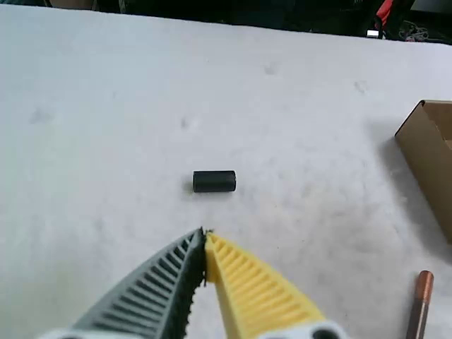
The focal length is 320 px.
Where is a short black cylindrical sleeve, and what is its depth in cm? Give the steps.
Position in the image: (215, 181)
Edges: (193, 181), (236, 181)
Apparent size = 236 - 193 = 43 px
Physical size: about 3.6 cm
Distance from the camera = focal length * physical size / apparent size = 320 * 3.6 / 43 = 26.8 cm
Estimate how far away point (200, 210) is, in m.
0.27
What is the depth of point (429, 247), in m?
0.26
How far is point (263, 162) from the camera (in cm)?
30.6
